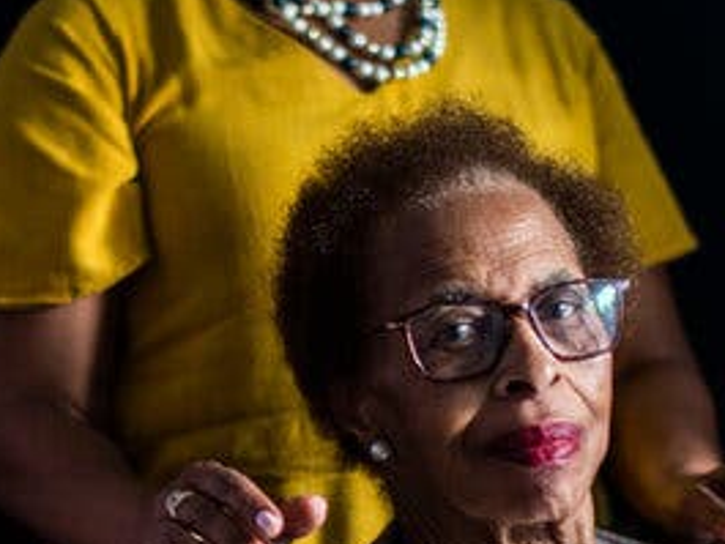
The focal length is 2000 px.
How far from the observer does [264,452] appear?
1.72 meters

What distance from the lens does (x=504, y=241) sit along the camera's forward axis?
1.46 meters

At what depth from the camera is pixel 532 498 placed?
1.41 meters

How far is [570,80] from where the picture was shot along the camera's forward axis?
6.27 feet

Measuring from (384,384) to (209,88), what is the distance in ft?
1.29

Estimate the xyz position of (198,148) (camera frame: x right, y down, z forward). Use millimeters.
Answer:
(-140, -105, 1718)

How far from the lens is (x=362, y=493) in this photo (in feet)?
5.74

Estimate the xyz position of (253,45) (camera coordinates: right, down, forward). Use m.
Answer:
(-0.10, -0.20, 1.78)

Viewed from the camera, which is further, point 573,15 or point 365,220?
point 573,15

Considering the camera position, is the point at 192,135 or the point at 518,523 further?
the point at 192,135

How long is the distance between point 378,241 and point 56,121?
369mm

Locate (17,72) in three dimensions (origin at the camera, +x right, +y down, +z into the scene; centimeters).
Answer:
(-29, -17, 173)

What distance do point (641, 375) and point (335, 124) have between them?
366 mm

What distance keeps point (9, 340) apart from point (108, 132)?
19 centimetres

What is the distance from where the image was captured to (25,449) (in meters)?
1.67

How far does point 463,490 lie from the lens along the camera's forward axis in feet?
4.67

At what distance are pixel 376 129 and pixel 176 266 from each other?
22 centimetres

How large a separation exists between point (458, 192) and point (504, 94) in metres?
0.38

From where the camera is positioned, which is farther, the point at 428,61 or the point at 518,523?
the point at 428,61

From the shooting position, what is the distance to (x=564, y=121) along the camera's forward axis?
1.88 meters

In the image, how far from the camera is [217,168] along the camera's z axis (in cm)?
172
